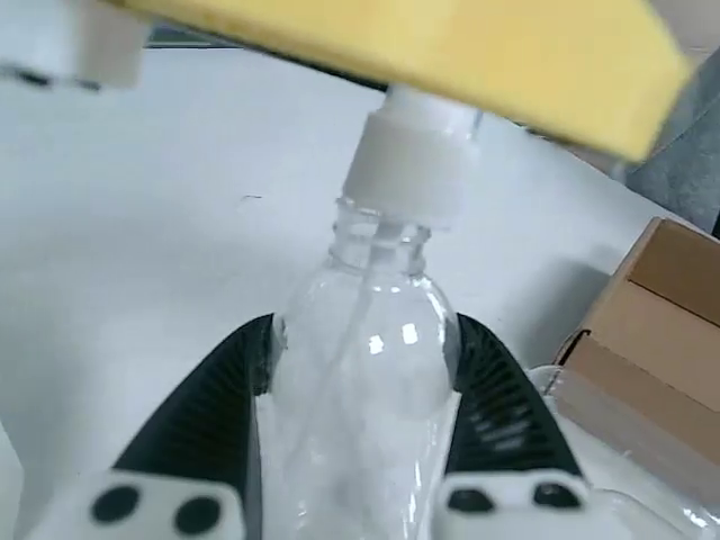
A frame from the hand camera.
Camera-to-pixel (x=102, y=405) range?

Roughly 0.219 m

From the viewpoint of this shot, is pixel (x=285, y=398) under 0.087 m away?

No

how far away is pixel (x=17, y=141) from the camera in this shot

Roughly 0.361 m

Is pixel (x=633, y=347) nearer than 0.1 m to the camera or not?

No

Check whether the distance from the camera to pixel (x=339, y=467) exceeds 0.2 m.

No

